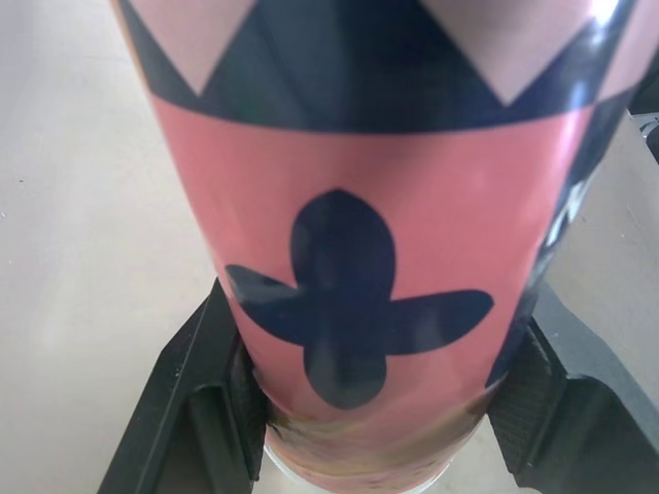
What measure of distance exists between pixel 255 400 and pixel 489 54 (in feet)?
0.195

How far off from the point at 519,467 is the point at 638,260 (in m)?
0.142

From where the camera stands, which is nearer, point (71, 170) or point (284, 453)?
point (284, 453)

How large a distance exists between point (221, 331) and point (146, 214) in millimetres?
100

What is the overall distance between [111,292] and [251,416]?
0.090 meters

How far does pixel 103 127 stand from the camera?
0.163 m

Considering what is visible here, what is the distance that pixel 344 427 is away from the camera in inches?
2.43

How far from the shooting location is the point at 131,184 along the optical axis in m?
0.152

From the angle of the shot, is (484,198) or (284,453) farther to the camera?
(284,453)

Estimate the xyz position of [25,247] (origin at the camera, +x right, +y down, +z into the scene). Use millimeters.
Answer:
(-104, 1, 137)

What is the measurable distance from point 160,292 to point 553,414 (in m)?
0.117

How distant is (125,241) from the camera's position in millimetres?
142

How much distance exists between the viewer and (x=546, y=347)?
0.061m

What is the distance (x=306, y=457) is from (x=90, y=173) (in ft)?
0.443

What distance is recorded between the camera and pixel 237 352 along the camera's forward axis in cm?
6.2

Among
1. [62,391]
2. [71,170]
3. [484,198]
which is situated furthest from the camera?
[71,170]

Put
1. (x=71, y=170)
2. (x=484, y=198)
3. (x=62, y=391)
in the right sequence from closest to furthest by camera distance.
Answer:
(x=484, y=198)
(x=62, y=391)
(x=71, y=170)

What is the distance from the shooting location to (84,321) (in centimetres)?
12.7

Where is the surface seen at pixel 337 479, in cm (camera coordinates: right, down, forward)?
(0.1, 4.2, 7.3)

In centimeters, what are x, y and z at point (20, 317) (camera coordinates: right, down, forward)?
(-9.8, 2.2, 12.6)

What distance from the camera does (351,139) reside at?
4.4cm

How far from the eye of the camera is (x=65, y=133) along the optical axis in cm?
15.9

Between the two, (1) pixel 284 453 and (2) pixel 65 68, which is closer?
(1) pixel 284 453
